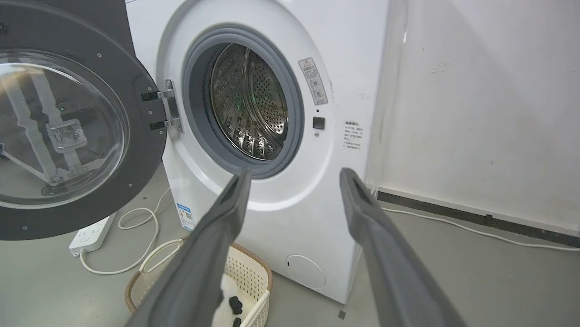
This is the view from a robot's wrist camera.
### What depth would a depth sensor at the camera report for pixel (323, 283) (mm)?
554 mm

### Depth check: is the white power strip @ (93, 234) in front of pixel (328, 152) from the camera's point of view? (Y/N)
N

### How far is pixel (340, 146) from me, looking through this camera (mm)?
384 mm

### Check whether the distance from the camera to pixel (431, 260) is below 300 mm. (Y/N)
N

